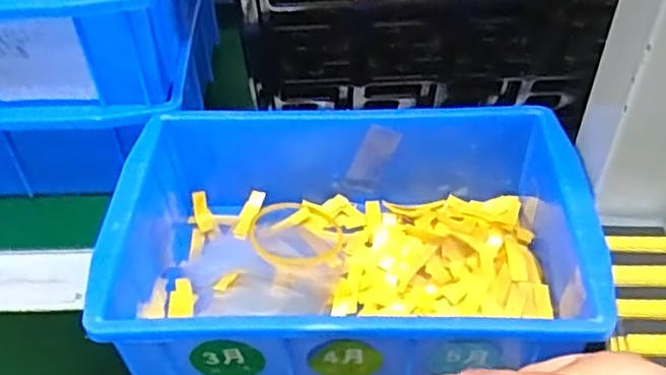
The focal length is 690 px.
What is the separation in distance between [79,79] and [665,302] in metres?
0.283

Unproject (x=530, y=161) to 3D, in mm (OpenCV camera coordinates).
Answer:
(100, -13, 346)

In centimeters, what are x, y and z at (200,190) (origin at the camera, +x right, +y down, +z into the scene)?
(-7.0, 0.3, 36.7)

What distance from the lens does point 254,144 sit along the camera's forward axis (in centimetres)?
35.9

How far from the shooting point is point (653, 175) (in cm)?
28.0

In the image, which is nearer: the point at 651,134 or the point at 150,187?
the point at 651,134

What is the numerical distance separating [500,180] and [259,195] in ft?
0.416

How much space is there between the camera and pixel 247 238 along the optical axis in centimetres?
34.8

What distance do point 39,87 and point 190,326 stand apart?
17.3 cm

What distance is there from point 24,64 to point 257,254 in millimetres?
144

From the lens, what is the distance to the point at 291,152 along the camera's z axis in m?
0.363

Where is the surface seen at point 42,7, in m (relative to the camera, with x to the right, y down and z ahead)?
(-0.127, -0.077, 0.312)

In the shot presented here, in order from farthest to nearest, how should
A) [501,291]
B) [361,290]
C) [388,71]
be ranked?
[388,71] > [361,290] > [501,291]

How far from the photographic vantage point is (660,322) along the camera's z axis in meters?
0.248

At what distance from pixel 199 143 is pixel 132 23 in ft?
0.210

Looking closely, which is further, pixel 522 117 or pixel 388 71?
pixel 388 71

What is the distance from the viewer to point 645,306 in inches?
10.02

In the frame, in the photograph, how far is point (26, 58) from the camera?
0.339 meters

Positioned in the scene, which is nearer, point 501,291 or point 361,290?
point 501,291

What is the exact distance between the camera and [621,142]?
270 millimetres

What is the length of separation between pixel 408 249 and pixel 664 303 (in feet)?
0.397

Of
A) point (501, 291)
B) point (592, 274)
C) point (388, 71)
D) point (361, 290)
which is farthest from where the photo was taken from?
point (388, 71)

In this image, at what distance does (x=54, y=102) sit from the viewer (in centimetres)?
35.5
